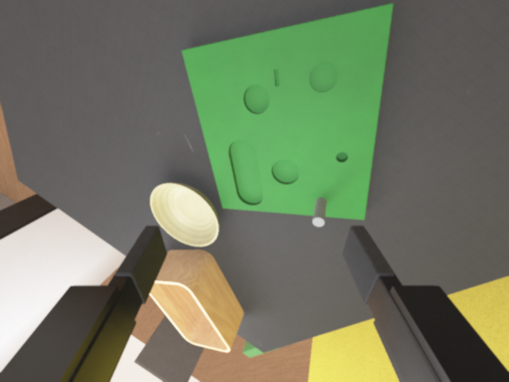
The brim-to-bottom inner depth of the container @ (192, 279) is 2.8 inches.
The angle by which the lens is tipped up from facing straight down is 37°.
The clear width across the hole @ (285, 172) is 1.3 inches.
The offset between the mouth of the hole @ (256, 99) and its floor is 0.2 inches.
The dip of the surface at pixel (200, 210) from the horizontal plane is 0°.
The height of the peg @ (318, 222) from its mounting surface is 1.6 inches.
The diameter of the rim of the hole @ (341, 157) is 0.5 inches.
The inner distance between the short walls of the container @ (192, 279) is 7.9 inches.
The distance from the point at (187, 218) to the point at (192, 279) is 4.1 inches.
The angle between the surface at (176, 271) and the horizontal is 90°.
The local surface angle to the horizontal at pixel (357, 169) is 0°.
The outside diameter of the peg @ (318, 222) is 0.5 inches.
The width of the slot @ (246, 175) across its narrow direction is 1.5 inches.
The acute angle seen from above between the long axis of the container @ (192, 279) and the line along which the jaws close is 70°.
